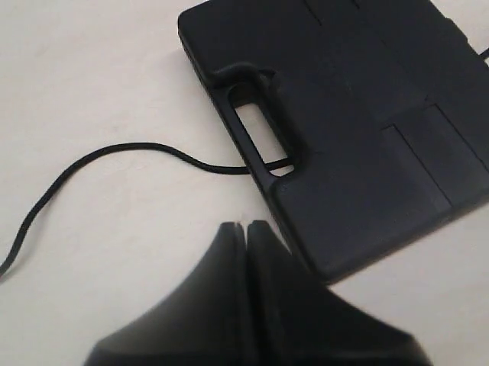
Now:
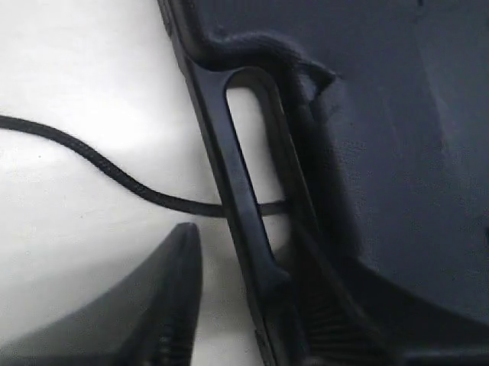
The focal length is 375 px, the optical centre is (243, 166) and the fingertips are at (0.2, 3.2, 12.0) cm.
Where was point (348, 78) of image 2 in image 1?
[283, 69]
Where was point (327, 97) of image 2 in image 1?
[274, 81]
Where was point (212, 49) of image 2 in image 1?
[214, 78]
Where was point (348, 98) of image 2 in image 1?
[284, 78]
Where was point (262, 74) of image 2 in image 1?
[246, 85]
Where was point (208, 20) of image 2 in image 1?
[208, 63]
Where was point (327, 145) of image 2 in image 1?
[279, 102]
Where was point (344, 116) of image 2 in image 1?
[284, 86]
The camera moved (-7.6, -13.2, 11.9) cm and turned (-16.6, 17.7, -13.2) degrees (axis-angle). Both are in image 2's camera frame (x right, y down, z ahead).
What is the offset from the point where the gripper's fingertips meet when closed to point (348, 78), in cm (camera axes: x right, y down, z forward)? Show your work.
In image 1: (283, 69)
Lens distortion: small
Without the rotation = (283, 69) rotated by (16.6, -17.7, 13.2) degrees = (202, -61)
Shift in x = 202 - 348 = -146 px
Pixels from centre = 202 - 243 = -41 px
Depth = (focal length * move right - pixels from centre * move ahead) / shift = (375 * (-7.6) - (-41) * 11.9) / (-146) = (-2850 - (-487.9)) / (-146) = -2362.1 / (-146) = 16.2 cm
Right of the camera = (x - centre x) * depth / focal length = (348 - 243) * 16.2 / 375 = 4.5 cm
Down from the camera = (y - centre y) * depth / focal length = (78 - 166) * 16.2 / 375 = -3.8 cm
From the fingertips = (right, down, depth) - fingertips = (4.5, -3.8, 16.2) - (0.2, 3.2, 12.0) = (4.3, -7.0, 4.2) cm
Between the fingers? no
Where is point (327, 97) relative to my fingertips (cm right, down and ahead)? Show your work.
In image 1: (274, 81)
Lens distortion: small
Without the rotation = (274, 81) rotated by (16.6, -17.7, 13.2) degrees = (189, -50)
Shift in y = -50 - 97 = -147 px
Pixels from centre = -50 - 166 = -216 px
Depth = (focal length * move down - pixels from centre * move ahead) / shift = (375 * (-13.2) - (-216) * 11.9) / (-147) = (-4950 - (-2570.4)) / (-147) = -2379.6 / (-147) = 16.2 cm
Right of the camera = (x - centre x) * depth / focal length = (327 - 243) * 16.2 / 375 = 3.6 cm
Down from the camera = (y - centre y) * depth / focal length = (97 - 166) * 16.2 / 375 = -3.0 cm
From the fingertips = (right, down, depth) - fingertips = (3.6, -3.0, 16.2) - (0.2, 3.2, 12.0) = (3.4, -6.2, 4.2) cm
Between the fingers? no
